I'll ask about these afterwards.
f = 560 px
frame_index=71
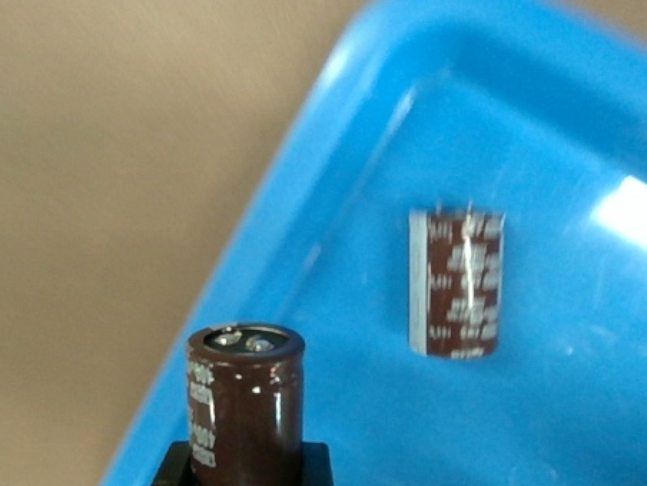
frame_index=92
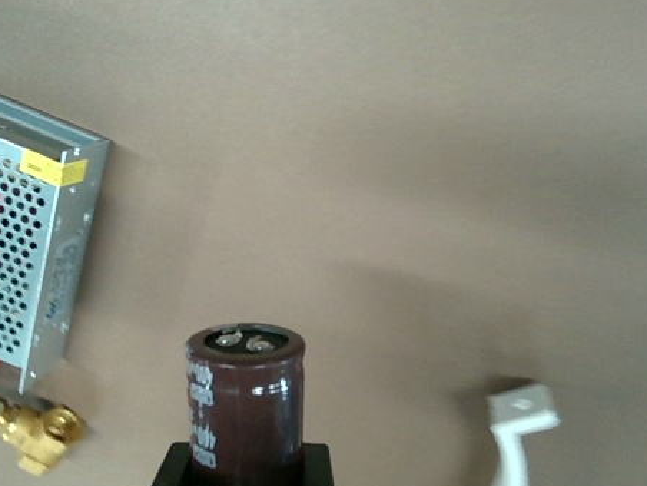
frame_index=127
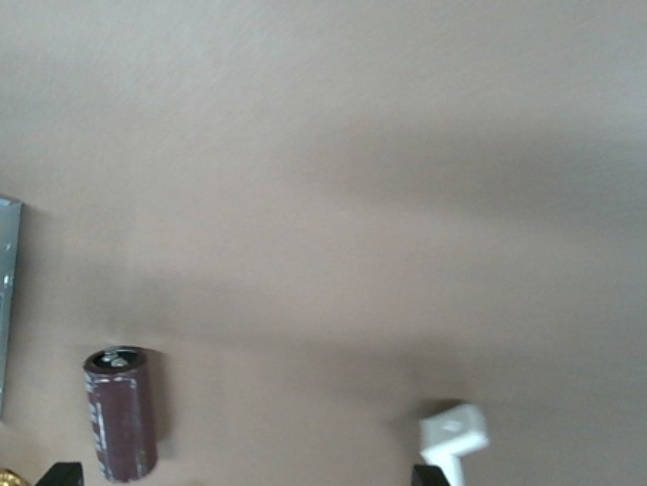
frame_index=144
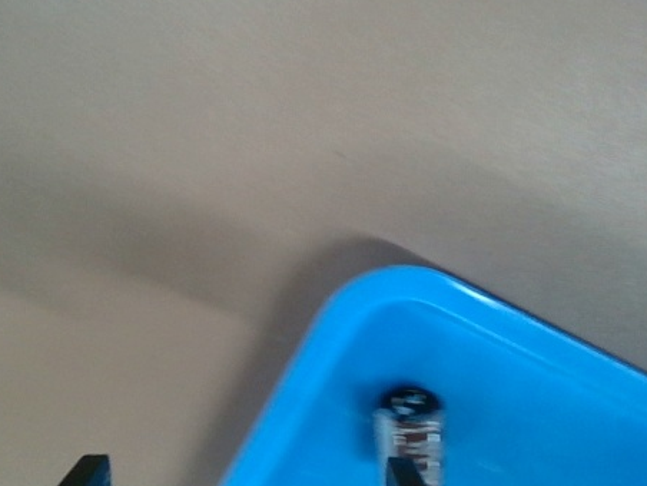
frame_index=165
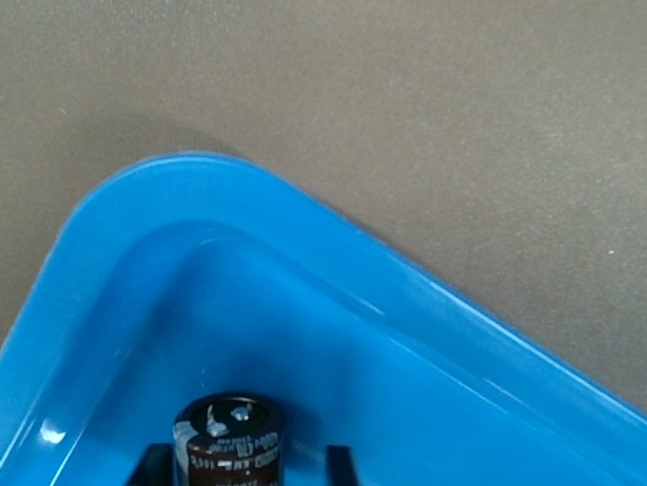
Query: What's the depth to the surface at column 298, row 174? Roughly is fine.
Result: 15 cm.
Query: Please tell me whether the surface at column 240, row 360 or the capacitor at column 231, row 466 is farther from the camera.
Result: The surface at column 240, row 360.
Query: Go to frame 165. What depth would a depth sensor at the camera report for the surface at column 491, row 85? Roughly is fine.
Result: 14 cm.
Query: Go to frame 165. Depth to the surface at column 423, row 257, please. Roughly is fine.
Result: 15 cm.
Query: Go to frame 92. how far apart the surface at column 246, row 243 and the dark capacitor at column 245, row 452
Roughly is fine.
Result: 15 cm.
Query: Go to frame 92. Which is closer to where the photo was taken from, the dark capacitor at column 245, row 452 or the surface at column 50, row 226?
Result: The dark capacitor at column 245, row 452.
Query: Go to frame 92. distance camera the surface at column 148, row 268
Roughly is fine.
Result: 28 cm.
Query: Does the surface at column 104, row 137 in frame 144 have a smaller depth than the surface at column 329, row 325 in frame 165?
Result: Nope.
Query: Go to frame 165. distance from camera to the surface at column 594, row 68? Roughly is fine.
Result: 14 cm.
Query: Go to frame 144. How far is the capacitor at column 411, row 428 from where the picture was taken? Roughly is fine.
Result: 24 cm.
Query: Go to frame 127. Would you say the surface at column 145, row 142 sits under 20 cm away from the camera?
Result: Nope.
